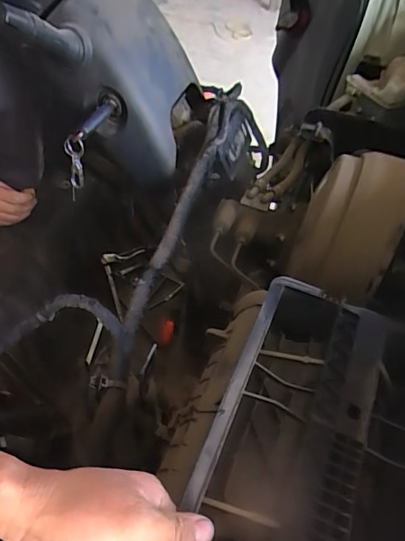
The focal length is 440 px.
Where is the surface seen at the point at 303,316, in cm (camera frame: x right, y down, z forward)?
(9.5, 4.9, 44.3)

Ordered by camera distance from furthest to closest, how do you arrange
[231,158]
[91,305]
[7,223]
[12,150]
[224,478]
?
[7,223] → [12,150] → [231,158] → [91,305] → [224,478]

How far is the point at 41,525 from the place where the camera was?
220 mm

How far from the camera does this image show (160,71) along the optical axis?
2.130 ft

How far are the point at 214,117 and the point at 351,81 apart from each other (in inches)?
8.97

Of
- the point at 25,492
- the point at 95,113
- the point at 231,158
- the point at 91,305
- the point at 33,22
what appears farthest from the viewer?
the point at 231,158

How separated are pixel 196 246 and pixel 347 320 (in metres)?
0.40

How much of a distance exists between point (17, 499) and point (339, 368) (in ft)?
0.93

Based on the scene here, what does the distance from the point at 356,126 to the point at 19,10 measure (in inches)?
17.82

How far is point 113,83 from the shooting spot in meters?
0.59

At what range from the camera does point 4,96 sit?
722 mm

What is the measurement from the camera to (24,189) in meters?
0.85

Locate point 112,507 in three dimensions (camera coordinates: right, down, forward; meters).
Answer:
(-0.051, 0.136, 0.229)

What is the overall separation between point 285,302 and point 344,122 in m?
0.35

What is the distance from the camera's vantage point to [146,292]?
20.44 inches

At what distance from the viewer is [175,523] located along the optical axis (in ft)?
0.82

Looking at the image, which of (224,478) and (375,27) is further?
(375,27)

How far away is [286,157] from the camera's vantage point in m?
0.69

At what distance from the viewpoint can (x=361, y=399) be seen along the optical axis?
36.7cm

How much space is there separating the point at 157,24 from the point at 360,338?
1.619 feet

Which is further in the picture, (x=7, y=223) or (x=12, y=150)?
(x=7, y=223)

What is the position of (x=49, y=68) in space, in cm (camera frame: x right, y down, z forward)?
(-20.2, -25.4, 60.7)

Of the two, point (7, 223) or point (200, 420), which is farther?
point (7, 223)
